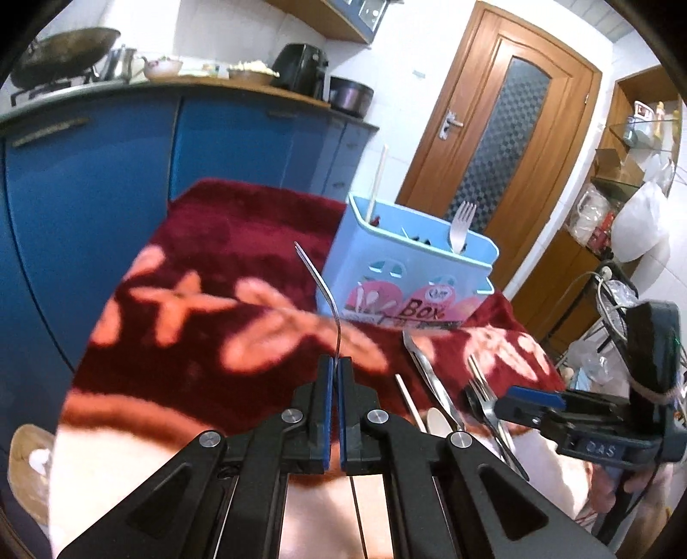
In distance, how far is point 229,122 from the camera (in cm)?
51.7

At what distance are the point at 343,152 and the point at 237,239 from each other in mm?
1106

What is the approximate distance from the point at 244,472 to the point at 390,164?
5.288ft

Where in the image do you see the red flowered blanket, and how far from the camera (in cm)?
(223, 241), 29.3 cm

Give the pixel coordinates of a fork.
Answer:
(330, 299)

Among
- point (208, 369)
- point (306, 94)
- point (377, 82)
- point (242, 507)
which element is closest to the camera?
point (242, 507)

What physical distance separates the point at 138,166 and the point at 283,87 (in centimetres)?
80.2

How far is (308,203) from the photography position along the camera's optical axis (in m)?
0.46

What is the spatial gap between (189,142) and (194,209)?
0.914 feet

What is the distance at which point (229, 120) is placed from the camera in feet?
1.67

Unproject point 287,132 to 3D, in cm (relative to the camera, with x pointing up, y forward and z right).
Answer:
(52.8, 73.9, -16.5)

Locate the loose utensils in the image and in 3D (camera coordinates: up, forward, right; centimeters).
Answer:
[442,395], at (-8.9, 20.9, 9.2)

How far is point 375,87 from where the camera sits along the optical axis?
47.00 inches

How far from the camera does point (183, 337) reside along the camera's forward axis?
0.18m

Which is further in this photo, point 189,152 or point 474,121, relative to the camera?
point 474,121

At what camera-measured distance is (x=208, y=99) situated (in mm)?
417

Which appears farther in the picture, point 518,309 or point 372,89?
point 518,309

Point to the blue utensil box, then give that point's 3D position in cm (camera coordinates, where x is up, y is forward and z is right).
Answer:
[412, 275], at (1.7, 22.5, 6.5)

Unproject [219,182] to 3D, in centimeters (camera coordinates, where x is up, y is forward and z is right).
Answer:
(21.1, 43.2, -22.3)

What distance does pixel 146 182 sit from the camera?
16.14 inches

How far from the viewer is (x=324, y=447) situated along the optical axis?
0.07 m

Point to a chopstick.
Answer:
(378,180)
